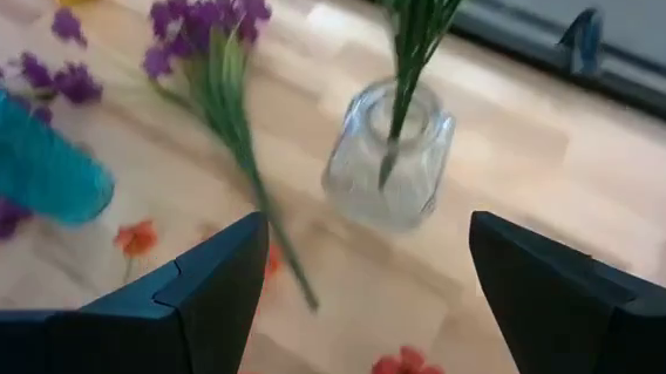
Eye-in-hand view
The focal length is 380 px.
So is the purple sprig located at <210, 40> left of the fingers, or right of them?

left

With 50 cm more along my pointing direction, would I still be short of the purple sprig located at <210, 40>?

no

